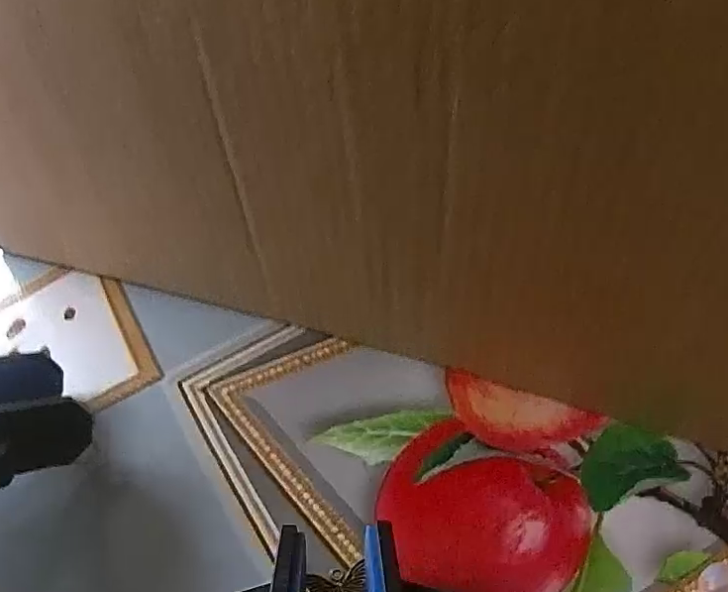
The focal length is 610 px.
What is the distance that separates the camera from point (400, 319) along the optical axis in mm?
143

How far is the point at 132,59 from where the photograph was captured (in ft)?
0.348

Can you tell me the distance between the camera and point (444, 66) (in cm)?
8.8

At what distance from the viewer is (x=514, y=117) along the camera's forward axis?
9.0 centimetres

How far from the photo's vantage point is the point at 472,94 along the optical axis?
89 mm

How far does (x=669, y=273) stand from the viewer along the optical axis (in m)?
0.100

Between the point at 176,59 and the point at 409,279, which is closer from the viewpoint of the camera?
the point at 176,59

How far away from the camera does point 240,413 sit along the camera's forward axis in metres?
0.147

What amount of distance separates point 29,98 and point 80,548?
109 mm

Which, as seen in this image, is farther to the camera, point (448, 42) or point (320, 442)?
point (320, 442)

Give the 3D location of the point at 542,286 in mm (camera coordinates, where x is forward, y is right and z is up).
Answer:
(116, 35, 3)

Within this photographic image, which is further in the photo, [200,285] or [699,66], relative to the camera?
[200,285]

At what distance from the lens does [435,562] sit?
119mm

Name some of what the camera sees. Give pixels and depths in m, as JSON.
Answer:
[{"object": "bronze butterfly charm", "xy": [341, 587], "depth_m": 0.116}]

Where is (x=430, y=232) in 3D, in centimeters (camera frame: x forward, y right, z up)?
(11.7, 1.3, 1.2)

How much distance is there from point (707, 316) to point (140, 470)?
0.431 feet

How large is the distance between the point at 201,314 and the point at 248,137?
7.0 centimetres

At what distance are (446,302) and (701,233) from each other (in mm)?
58
